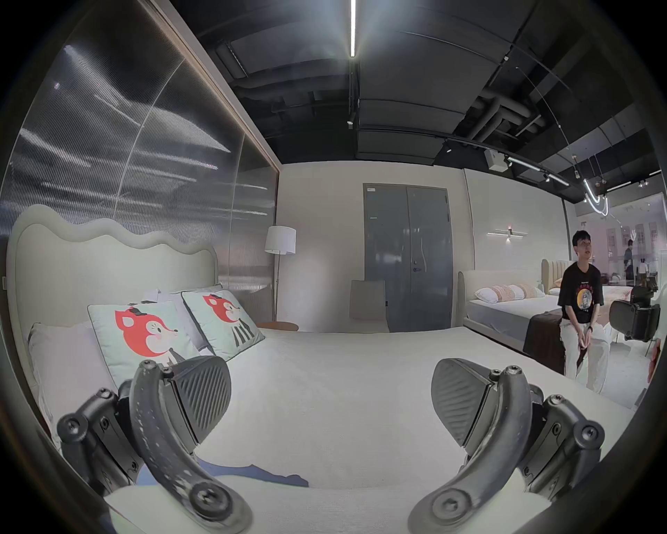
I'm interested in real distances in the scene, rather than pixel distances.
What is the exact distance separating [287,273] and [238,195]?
4.635 feet

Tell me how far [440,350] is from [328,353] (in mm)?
611

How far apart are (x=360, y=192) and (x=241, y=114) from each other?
2017 mm

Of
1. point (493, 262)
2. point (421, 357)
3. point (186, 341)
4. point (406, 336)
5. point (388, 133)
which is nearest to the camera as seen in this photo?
point (186, 341)

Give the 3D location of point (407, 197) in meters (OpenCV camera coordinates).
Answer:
(1.159, -1.087, 2.869)

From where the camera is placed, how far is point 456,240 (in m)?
2.790

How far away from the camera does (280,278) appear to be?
294.2 cm

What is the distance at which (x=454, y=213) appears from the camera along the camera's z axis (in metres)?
2.803

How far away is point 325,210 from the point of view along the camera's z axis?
295.2 centimetres

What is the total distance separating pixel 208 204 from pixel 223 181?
355 millimetres

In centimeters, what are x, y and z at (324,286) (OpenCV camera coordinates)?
(-13.2, 28.8, 289.7)

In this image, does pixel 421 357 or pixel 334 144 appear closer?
pixel 421 357

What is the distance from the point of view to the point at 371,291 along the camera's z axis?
6.686ft

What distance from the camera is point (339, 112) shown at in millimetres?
2786

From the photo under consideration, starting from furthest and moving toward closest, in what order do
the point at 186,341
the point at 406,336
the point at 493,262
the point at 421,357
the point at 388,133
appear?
the point at 493,262 > the point at 388,133 > the point at 406,336 > the point at 421,357 > the point at 186,341

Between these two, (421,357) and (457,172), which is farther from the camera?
(457,172)

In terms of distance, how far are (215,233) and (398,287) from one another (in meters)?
2.478

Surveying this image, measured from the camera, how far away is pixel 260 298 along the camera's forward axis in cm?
237.6

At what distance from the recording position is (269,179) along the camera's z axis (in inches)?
104.86

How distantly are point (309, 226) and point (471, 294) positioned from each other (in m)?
2.687

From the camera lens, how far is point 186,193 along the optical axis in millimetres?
1098

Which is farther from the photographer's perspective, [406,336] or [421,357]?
[406,336]

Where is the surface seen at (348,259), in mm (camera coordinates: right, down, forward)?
(211, -101, 2898)
